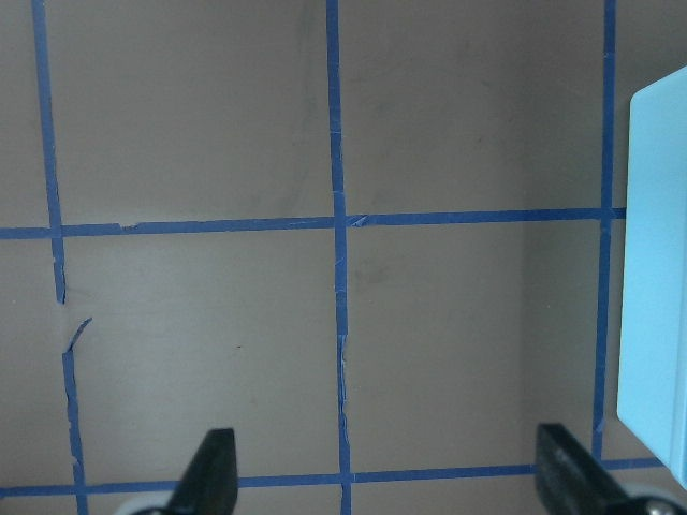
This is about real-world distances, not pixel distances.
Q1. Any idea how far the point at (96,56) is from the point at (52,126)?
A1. About 2.7 inches.

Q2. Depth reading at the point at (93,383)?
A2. About 17.7 inches.

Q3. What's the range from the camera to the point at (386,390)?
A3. About 18.0 inches.

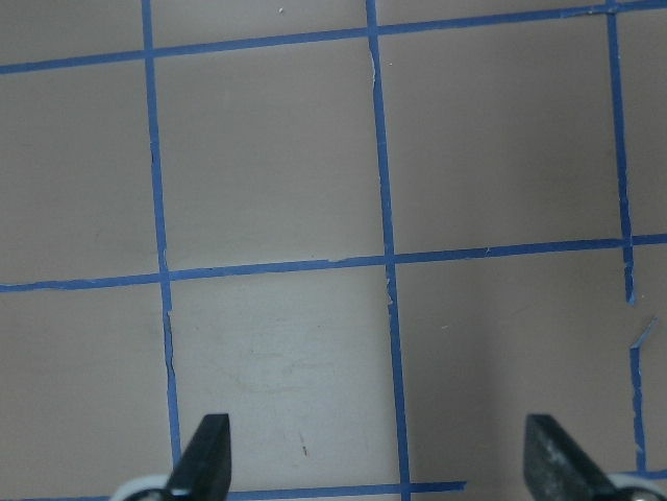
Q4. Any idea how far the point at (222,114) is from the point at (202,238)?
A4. About 5.2 inches.

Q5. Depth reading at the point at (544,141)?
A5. About 19.5 inches.

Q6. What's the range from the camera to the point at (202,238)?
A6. About 20.3 inches.

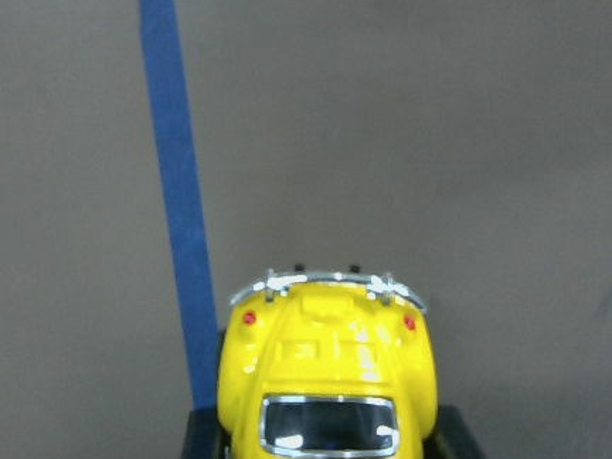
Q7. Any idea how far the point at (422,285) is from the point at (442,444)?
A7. About 2.1 inches.

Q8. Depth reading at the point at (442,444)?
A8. About 5.6 inches.

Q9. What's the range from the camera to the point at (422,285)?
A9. About 7.3 inches.

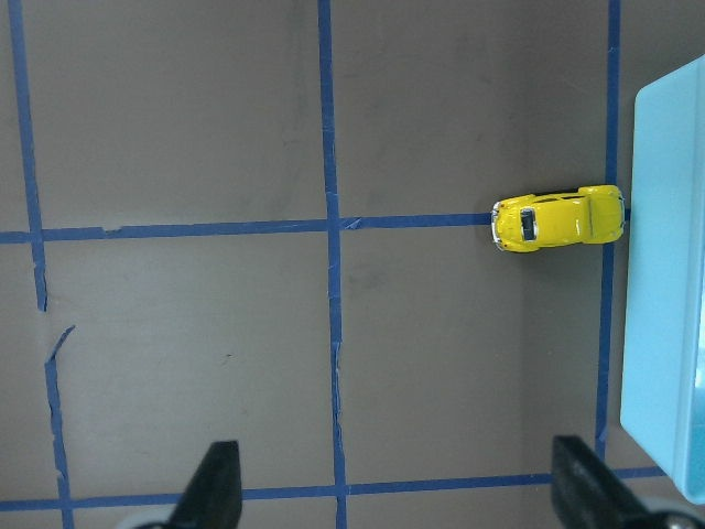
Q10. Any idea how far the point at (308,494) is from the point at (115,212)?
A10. About 11.8 inches.

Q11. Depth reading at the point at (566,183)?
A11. About 17.2 inches.

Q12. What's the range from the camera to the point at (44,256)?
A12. About 16.8 inches.

